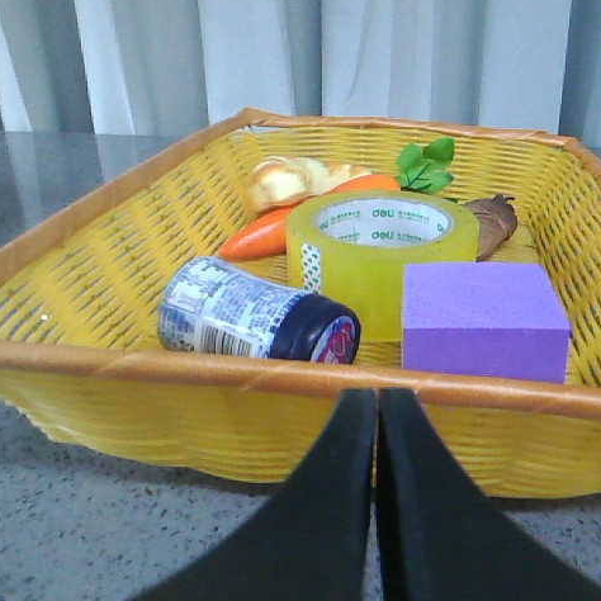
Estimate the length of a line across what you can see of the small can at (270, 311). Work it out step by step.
True size ≈ 8.6 cm
Edge pixels: (163, 301), (359, 320)
Size in the image = √((359 - 163)² + (320 - 301)²) = 197 px
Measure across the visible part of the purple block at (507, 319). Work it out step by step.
True size ≈ 6.0 cm
Edge pixels: (402, 311), (570, 325)
Size in the image = √((570 - 402)² + (325 - 311)²) = 169 px
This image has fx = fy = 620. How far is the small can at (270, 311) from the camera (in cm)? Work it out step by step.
Depth = focal length × true size / size in the image = 620 × 8.6 / 197 = 27.1 cm
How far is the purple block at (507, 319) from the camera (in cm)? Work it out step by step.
Depth = focal length × true size / size in the image = 620 × 6.0 / 169 = 22.0 cm
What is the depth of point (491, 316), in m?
0.230
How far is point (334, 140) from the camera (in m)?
0.526
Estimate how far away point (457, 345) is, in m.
0.226
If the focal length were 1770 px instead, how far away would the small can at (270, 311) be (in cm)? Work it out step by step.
Depth = focal length × true size / size in the image = 1770 × 8.6 / 197 = 77.3 cm
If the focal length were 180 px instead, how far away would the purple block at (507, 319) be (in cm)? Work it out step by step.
Depth = focal length × true size / size in the image = 180 × 6.0 / 169 = 6.4 cm
